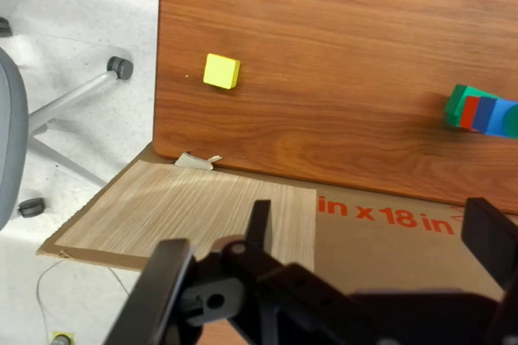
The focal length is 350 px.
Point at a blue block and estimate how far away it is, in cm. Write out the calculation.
Position in the image: (504, 105)
Opposite edges: (496, 136), (506, 100)
Size in pixels = sqrt((506 - 496)^2 + (136 - 100)^2) = 37 px
True size: about 2.9 cm
Depth = focal length * true size / size in pixels = 350 * 2.9 / 37 = 27.4 cm
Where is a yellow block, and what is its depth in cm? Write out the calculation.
Position in the image: (222, 66)
Opposite edges: (205, 67), (237, 75)
Size in pixels = sqrt((237 - 205)^2 + (75 - 67)^2) = 33 px
True size: about 3.5 cm
Depth = focal length * true size / size in pixels = 350 * 3.5 / 33 = 37.1 cm
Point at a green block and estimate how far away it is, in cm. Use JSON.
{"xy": [463, 90], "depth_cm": 34.4}
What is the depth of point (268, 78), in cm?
39.9
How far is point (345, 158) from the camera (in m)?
0.424
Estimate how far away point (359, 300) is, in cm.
9.3
